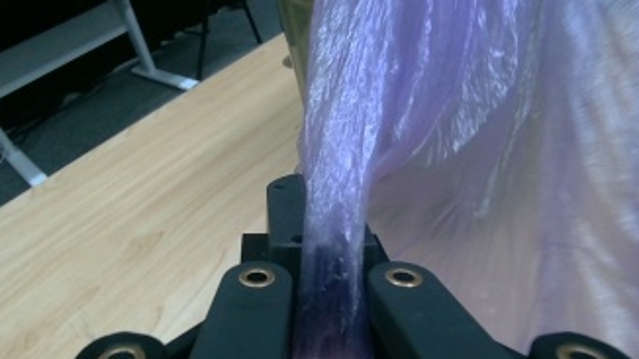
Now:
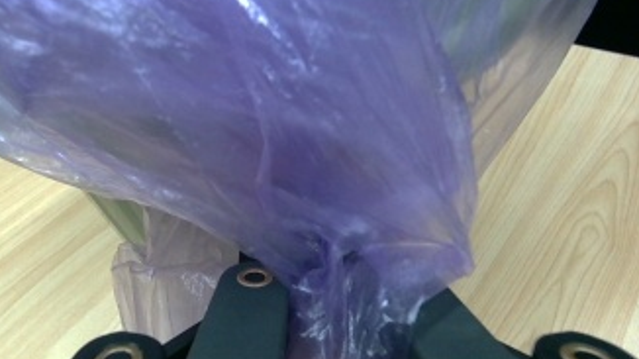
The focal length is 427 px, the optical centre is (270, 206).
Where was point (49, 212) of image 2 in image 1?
[208, 155]
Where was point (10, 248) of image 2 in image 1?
[181, 179]
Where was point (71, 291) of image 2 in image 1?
[241, 205]
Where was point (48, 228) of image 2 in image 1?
[209, 166]
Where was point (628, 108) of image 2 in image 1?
out of view
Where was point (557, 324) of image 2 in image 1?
out of view
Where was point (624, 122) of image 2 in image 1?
out of view
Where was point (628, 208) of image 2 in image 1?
out of view
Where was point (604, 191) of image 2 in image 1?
out of view
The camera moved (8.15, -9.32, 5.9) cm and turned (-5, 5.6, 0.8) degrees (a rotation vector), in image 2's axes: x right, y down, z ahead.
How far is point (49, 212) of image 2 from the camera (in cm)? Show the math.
Match in image 1: (208, 155)
Lens distortion: small
With the camera's turn undone = (208, 155) rotated by (5, -5.6, -0.8) degrees = (162, 116)
Disparity in x = 162 − 49 = 113 px
Pixels from centre = 162 − 270 = -108 px
Depth = (focal length × move right − pixels from centre × move ahead) ÷ disparity = (427 × 8.15 − (-108) × 5.9) ÷ 113 = (3480.05 − (-637.2)) ÷ 113 = 4117.25 ÷ 113 = 36.4 cm
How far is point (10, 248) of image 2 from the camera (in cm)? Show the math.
Match in image 1: (181, 179)
Lens distortion: small
With the camera's turn undone = (181, 179) rotated by (5, -5.6, -0.8) degrees = (135, 142)
Disparity in x = 135 − 10 = 125 px
Pixels from centre = 135 − 270 = -135 px
Depth = (focal length × move right − pixels from centre × move ahead) ÷ disparity = (427 × 8.15 − (-135) × 5.9) ÷ 125 = (3480.05 − (-796.5)) ÷ 125 = 4276.55 ÷ 125 = 34.2 cm
